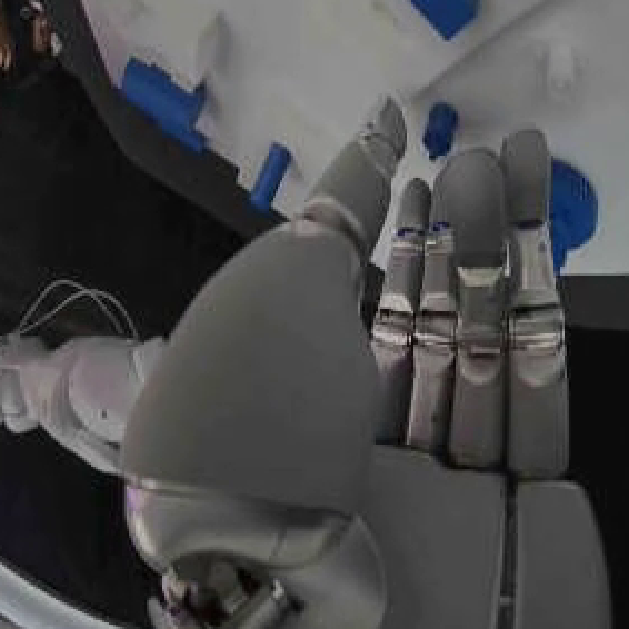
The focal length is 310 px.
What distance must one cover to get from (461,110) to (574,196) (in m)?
0.059

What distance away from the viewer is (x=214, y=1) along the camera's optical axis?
106 mm

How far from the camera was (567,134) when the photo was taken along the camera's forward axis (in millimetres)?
81

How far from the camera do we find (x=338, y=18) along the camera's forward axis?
0.295 ft

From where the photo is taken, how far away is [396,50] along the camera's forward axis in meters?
0.090

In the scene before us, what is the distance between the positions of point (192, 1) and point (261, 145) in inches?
3.91

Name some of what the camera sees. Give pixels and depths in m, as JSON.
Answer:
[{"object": "small blue peg", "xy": [441, 132], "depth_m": 0.103}]

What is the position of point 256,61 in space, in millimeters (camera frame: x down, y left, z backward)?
(-102, 32, -131)

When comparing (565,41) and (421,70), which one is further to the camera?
(421,70)

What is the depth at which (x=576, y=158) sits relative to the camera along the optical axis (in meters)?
0.086

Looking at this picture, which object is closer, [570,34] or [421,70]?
[570,34]

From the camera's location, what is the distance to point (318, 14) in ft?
0.303

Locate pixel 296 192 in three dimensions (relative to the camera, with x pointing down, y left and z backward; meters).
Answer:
(-0.079, 0.015, -0.236)

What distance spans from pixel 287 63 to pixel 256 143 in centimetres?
8.5

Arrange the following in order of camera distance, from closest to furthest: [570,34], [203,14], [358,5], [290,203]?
[570,34]
[358,5]
[203,14]
[290,203]

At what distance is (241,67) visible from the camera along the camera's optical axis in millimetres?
141

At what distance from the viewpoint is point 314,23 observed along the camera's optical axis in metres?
0.097

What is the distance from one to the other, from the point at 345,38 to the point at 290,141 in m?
0.087
